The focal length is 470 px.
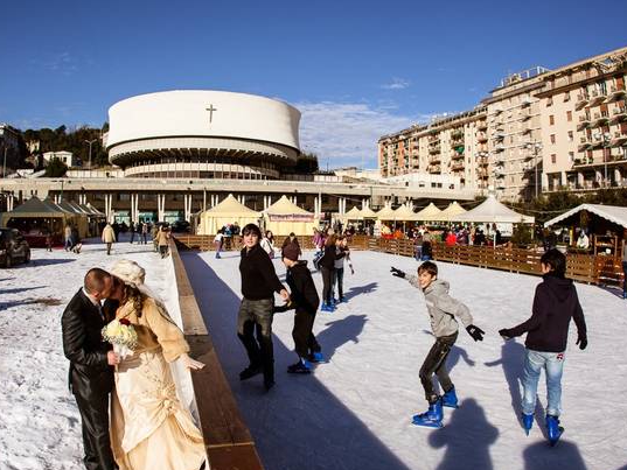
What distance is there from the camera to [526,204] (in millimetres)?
56525

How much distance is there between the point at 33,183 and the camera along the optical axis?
54543 mm

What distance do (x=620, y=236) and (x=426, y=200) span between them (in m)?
48.6

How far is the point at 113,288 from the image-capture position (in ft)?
8.85

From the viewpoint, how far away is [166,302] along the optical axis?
32.3 feet

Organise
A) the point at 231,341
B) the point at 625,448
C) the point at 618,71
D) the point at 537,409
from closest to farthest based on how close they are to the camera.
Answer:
1. the point at 625,448
2. the point at 537,409
3. the point at 231,341
4. the point at 618,71

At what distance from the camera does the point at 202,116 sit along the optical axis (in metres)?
67.6

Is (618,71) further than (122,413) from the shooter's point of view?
Yes

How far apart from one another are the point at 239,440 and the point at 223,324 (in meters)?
5.67

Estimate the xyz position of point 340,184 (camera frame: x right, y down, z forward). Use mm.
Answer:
(3546, -6670, 62482)

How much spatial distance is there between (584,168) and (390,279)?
158 feet

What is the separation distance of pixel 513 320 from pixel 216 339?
561 centimetres

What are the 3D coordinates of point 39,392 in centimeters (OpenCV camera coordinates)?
(-282, 162, 472)

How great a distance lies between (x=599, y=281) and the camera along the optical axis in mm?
13828

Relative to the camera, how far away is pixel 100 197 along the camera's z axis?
60.3 meters

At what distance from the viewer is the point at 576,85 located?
54420 mm

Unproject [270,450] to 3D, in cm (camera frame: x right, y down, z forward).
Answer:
(-35, 174, 372)

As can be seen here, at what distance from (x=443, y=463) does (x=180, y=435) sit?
6.59 ft

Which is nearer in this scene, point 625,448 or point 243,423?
point 243,423

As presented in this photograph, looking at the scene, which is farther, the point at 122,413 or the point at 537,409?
the point at 537,409

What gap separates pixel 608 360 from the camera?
626cm

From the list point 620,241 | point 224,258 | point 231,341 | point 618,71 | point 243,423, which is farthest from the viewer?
point 618,71

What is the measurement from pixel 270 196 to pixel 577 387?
58.4 meters
